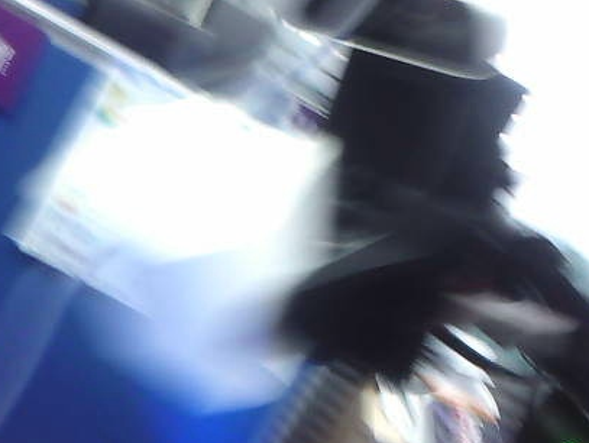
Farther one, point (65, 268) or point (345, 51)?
point (65, 268)
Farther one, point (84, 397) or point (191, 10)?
point (191, 10)
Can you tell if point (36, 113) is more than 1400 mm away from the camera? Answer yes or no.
no
